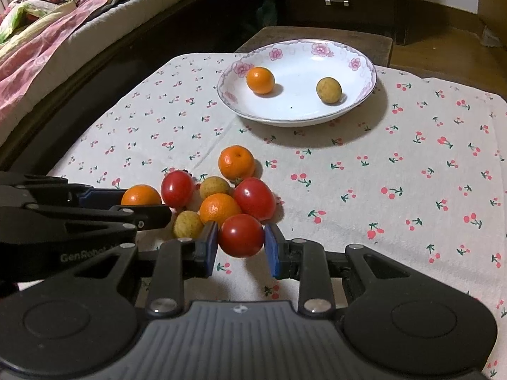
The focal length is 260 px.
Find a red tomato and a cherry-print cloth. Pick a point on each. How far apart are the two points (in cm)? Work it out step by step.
Red tomato: at (240, 234), depth ≈ 13.6 cm
Cherry-print cloth: at (414, 175), depth ≈ 19.5 cm
Offset across the image ≈ 15.6 cm
Depth offset = 19.5 - 13.6 = 5.9 cm
Total distance = √(offset across the image² + depth offset²) = √(15.6² + 5.9²) = 16.7 cm
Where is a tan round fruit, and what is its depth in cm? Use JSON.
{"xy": [328, 89], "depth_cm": 25.9}
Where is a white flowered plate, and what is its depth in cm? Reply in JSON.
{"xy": [299, 64], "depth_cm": 33.9}
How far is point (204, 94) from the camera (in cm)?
36.2
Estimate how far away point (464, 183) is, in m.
0.171
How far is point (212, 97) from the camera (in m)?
0.353
